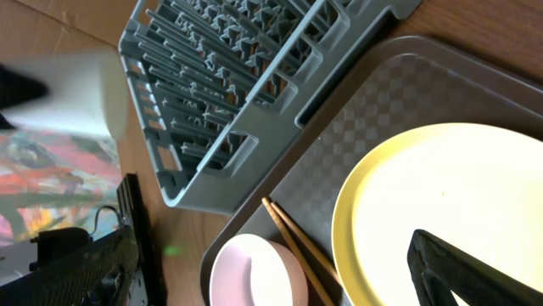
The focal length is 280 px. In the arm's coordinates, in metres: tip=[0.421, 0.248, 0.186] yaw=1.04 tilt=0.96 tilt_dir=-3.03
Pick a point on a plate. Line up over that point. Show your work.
Plate: pixel (447, 181)
Where the gripper would land: (415, 241)
Offset right in the picture ≈ 0.031 m
Offset up in the picture ≈ 0.048 m
Picture right, in the arm's axes = (cos(yaw), sin(yaw)) = (cos(1.04), sin(1.04)) = (0.506, 0.862)
Picture up, in the arm's axes = (-sin(yaw), cos(yaw)) = (-0.862, 0.506)
Move = offset right × picture right + offset up × picture up = 0.031 × (0.506, 0.862) + 0.048 × (-0.862, 0.506) = (-0.026, 0.051) m
Target = tip + move = (0.421, 0.248) + (-0.026, 0.051) = (0.395, 0.299) m
Length of the move = √((-0.026)² + 0.051²) = 0.057 m
Lined up before moving (within 0.02 m)? 0.057 ≥ 0.02, so no
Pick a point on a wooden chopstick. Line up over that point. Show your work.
Wooden chopstick: pixel (310, 273)
Where the gripper would land: (415, 241)
Offset right in the picture ≈ -0.106 m
Offset up in the picture ≈ -0.033 m
Picture right, in the arm's axes = (cos(yaw), sin(yaw)) = (cos(1.04), sin(1.04)) = (0.506, 0.862)
Picture up, in the arm's axes = (-sin(yaw), cos(yaw)) = (-0.862, 0.506)
Move = offset right × picture right + offset up × picture up = -0.106 × (0.506, 0.862) + (-0.033) × (-0.862, 0.506) = (-0.025, -0.108) m
Target = tip + move = (0.421, 0.248) + (-0.025, -0.108) = (0.396, 0.140) m
Length of the move = √((-0.025)² + (-0.108)²) = 0.111 m
Lined up before moving (within 0.02 m)? 0.111 ≥ 0.02, so no
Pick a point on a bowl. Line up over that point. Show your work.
Bowl: pixel (257, 272)
Where the gripper would land: (415, 241)
Offset right in the picture ≈ -0.183 m
Offset up in the picture ≈ -0.039 m
Picture right, in the arm's axes = (cos(yaw), sin(yaw)) = (cos(1.04), sin(1.04)) = (0.506, 0.862)
Picture up, in the arm's axes = (-sin(yaw), cos(yaw)) = (-0.862, 0.506)
Move = offset right × picture right + offset up × picture up = -0.183 × (0.506, 0.862) + (-0.039) × (-0.862, 0.506) = (-0.059, -0.177) m
Target = tip + move = (0.421, 0.248) + (-0.059, -0.177) = (0.362, 0.071) m
Length of the move = √((-0.059)² + (-0.177)²) = 0.187 m
Lined up before moving (within 0.02 m)? 0.187 ≥ 0.02, so no
